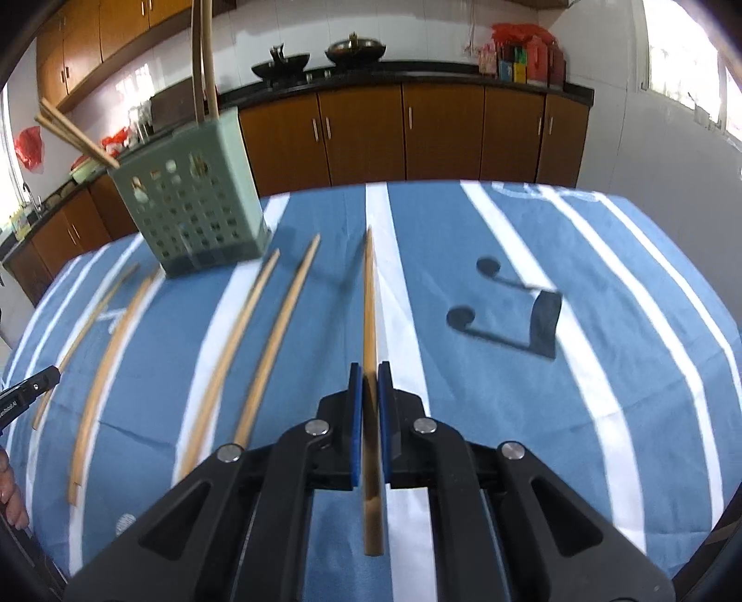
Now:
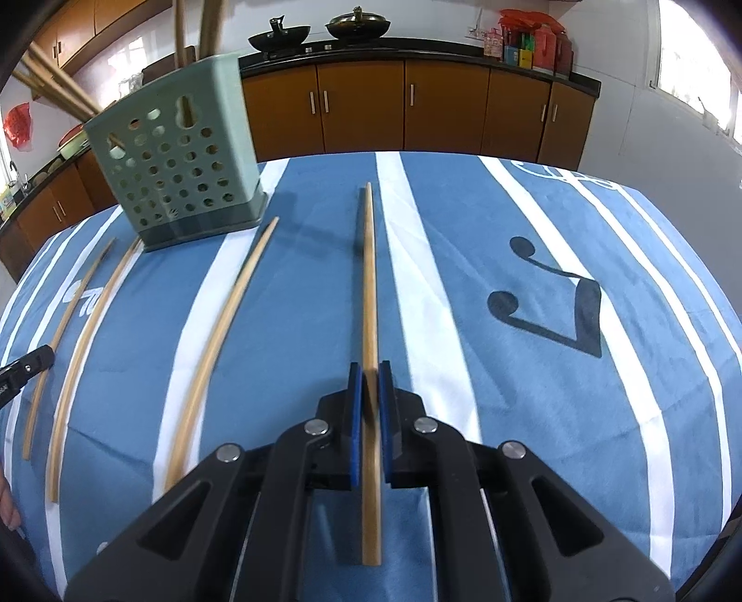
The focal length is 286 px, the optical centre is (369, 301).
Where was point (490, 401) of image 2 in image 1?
[441, 398]
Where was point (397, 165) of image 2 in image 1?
[383, 198]
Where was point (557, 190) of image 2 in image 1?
[533, 208]
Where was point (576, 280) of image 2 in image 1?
[536, 293]
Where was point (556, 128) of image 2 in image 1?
[553, 141]
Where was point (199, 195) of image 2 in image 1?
[212, 232]
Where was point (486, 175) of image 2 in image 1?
[464, 201]
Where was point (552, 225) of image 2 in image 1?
[522, 243]
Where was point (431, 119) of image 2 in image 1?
[430, 140]
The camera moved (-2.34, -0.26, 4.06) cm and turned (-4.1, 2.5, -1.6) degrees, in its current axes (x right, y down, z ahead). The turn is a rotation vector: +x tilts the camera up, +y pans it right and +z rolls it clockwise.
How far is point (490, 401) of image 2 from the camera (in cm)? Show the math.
In image 1: (441, 398)
Lens distortion: too large to triangulate
Depth: about 12.0 cm
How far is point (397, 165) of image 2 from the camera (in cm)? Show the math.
In image 1: (383, 198)
Lens distortion: too large to triangulate
Depth: about 28.5 cm
